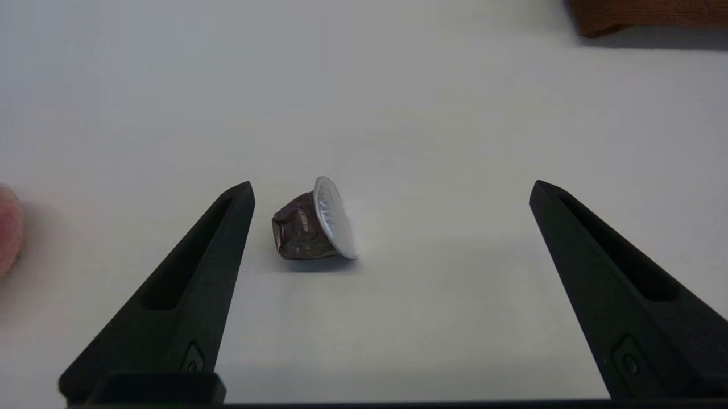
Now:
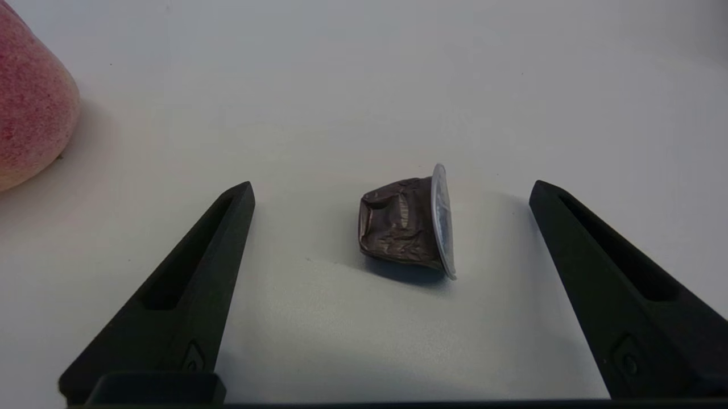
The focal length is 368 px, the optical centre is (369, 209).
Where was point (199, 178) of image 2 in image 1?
[144, 238]
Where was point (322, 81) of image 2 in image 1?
[224, 129]
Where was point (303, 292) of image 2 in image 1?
[250, 302]
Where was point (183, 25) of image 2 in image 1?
[92, 111]
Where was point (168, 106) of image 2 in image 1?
[100, 186]
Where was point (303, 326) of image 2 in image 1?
[256, 327]
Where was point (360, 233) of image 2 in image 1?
[277, 244]
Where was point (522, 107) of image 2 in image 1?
[389, 106]
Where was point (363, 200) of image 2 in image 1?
[273, 219]
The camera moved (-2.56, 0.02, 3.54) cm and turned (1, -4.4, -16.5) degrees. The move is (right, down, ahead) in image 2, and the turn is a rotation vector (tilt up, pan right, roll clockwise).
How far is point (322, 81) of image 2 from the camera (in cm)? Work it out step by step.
In image 1: (224, 129)
Lens distortion: small
Corrected for the turn = (224, 129) rotated by (-1, 4.4, 16.5) degrees = (283, 105)
Parallax in x = 283 - 322 = -39 px
Pixels from centre = 283 - 369 = -86 px
Depth = (focal length × move right - pixels from centre × move ahead) / parallax = (368 × (-2.56) - (-86) × 3.54) / (-39) = (-942.08 - (-304.44)) / (-39) = -637.64 / (-39) = 16.3 cm
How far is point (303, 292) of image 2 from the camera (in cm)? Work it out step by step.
In image 1: (250, 302)
Lens distortion: small
Corrected for the turn = (250, 302) rotated by (-1, 4.4, 16.5) degrees = (258, 274)
Parallax in x = 258 - 303 = -45 px
Pixels from centre = 258 - 369 = -111 px
Depth = (focal length × move right - pixels from centre × move ahead) / parallax = (368 × (-2.56) - (-111) × 3.54) / (-45) = (-942.08 - (-392.94)) / (-45) = -549.14 / (-45) = 12.2 cm
